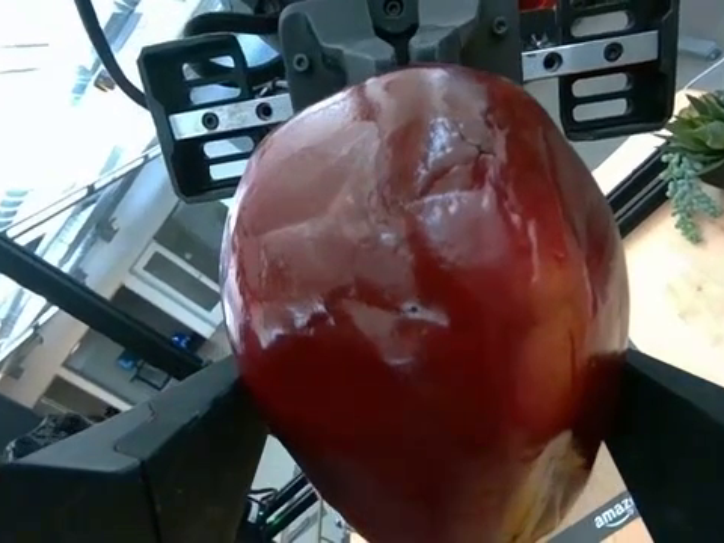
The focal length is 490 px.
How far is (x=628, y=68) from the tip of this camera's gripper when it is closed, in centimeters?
13.2

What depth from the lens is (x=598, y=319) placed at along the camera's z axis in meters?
0.07

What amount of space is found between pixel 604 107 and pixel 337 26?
10.1cm

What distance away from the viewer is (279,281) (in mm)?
73

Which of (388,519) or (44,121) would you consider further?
(44,121)

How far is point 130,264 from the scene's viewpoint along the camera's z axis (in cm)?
449.5

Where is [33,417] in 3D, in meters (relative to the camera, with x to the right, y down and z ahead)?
(-1.351, 0.600, 2.037)

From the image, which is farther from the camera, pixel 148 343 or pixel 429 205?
pixel 148 343

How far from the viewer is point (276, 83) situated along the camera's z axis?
0.18 meters

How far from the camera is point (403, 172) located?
0.230 feet

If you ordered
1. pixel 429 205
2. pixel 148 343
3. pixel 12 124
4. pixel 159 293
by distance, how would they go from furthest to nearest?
pixel 159 293
pixel 12 124
pixel 148 343
pixel 429 205

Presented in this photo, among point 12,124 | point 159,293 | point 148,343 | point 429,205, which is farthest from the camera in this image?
point 159,293

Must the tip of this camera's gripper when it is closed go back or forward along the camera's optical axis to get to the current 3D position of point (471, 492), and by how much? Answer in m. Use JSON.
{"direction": "back", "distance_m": 0.034}

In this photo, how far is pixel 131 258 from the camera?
4.49 m

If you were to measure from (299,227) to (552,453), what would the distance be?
0.05 meters

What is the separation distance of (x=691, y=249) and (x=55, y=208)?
469.8 cm

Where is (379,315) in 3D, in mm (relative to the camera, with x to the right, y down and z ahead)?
(2, 6, 67)

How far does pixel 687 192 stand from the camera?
1.657ft

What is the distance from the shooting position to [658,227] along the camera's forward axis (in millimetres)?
558

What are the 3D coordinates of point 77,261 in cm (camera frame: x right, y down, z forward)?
(-251.1, -8.7, 437.8)

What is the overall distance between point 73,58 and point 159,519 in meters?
4.47

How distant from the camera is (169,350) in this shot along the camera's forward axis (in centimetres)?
68.6

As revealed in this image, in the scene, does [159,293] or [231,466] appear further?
[159,293]

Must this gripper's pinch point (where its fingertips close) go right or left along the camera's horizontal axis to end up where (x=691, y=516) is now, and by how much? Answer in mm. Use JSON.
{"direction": "right", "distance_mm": 35}

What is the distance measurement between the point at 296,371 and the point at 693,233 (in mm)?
565

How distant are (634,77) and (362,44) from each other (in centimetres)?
10.0

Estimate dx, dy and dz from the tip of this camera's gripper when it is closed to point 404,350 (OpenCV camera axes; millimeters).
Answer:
(-9, -8, -41)
